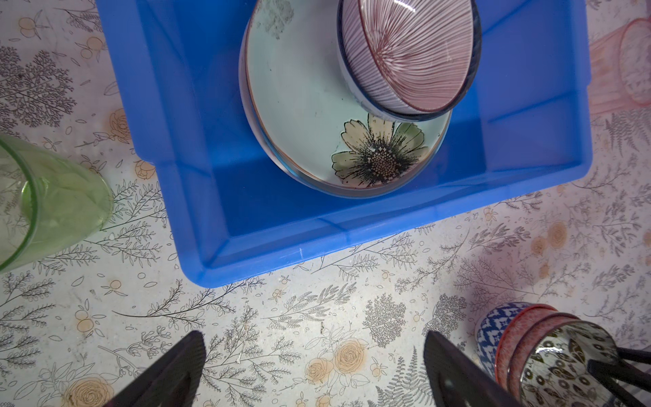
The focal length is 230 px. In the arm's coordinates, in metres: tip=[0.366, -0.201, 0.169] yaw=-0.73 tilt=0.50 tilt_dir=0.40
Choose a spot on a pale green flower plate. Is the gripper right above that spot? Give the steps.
Pale green flower plate: at (299, 105)
Where the gripper would land: (280, 261)
Offset right in the picture ≈ 0.014 m
Offset up in the picture ≈ 0.143 m
Picture right, in the arm's axes = (cos(yaw), sin(yaw)) = (cos(-0.73), sin(-0.73)) = (0.745, -0.667)
Picture up, in the arm's axes = (-sin(yaw), cos(yaw)) = (0.667, 0.745)
Move = offset right × picture right + offset up × picture up = 0.014 × (0.745, -0.667) + 0.143 × (0.667, 0.745) = (0.106, 0.097) m
Goal = tip + move = (0.366, -0.201) + (0.106, 0.097) = (0.472, -0.104) m
Distance to move = √(0.106² + 0.097²) = 0.144 m
Lined up (within 0.02 m)? 0.144 ≥ 0.02, so no
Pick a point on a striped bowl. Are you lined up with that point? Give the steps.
Striped bowl: at (405, 53)
Where the gripper would land: (280, 261)
Offset right in the picture ≈ 0.101 m
Offset up in the picture ≈ 0.179 m
Picture right, in the arm's axes = (cos(yaw), sin(yaw)) = (cos(-0.73), sin(-0.73)) = (0.745, -0.667)
Picture up, in the arm's axes = (-sin(yaw), cos(yaw)) = (0.667, 0.745)
Move = offset right × picture right + offset up × picture up = 0.101 × (0.745, -0.667) + 0.179 × (0.667, 0.745) = (0.195, 0.066) m
Goal = tip + move = (0.366, -0.201) + (0.195, 0.066) = (0.561, -0.135) m
Distance to move = √(0.195² + 0.066²) = 0.206 m
Lined up (within 0.02 m)? 0.206 ≥ 0.02, so no
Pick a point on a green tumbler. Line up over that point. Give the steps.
Green tumbler: at (53, 204)
Where the gripper would land: (280, 261)
Offset right in the picture ≈ -0.143 m
Offset up in the picture ≈ 0.056 m
Picture right, in the arm's axes = (cos(yaw), sin(yaw)) = (cos(-0.73), sin(-0.73)) = (0.745, -0.667)
Picture up, in the arm's axes = (-sin(yaw), cos(yaw)) = (0.667, 0.745)
Move = offset right × picture right + offset up × picture up = -0.143 × (0.745, -0.667) + 0.056 × (0.667, 0.745) = (-0.069, 0.137) m
Goal = tip + move = (0.366, -0.201) + (-0.069, 0.137) = (0.297, -0.064) m
Distance to move = √((-0.069)² + 0.137²) = 0.153 m
Lined up before moving (within 0.02 m)? 0.153 ≥ 0.02, so no
